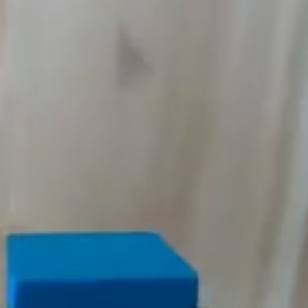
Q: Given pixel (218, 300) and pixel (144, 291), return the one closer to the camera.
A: pixel (144, 291)
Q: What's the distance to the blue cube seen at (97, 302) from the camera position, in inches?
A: approx. 3.7 inches
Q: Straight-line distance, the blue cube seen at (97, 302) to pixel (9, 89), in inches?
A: approx. 3.7 inches
